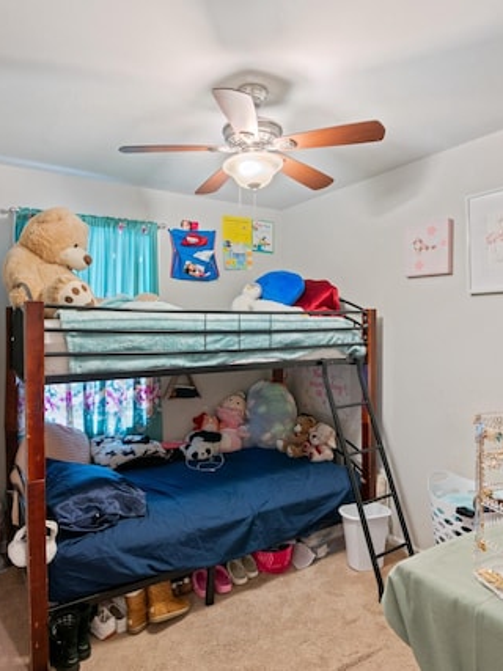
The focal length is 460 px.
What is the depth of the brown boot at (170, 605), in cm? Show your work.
Edge pixels: (165, 580), (165, 622)
Real span ≈ 20.1 cm
Span in the image = 622 - 580 = 42 px
Depth = focal length * real span / span in the image = 460 * 20.1 / 42 = 220.1 cm
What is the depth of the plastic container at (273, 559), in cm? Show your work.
Edge pixels: (253, 557), (292, 557)
Real span ≈ 22.4 cm
Span in the image = 292 - 253 = 39 px
Depth = focal length * real span / span in the image = 460 * 22.4 / 39 = 264.2 cm
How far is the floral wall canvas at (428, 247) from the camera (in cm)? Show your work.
Edge pixels: (429, 221), (429, 277)
Real span ≈ 33.0 cm
Span in the image = 277 - 221 = 56 px
Depth = focal length * real span / span in the image = 460 * 33.0 / 56 = 271.1 cm
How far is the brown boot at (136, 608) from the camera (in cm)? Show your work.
Edge pixels: (135, 590), (138, 633)
Real span ≈ 20.2 cm
Span in the image = sqrt((138 - 135)^2 + (633 - 590)^2) = 43 px
Depth = focal length * real span / span in the image = 460 * 20.2 / 43 = 216.1 cm
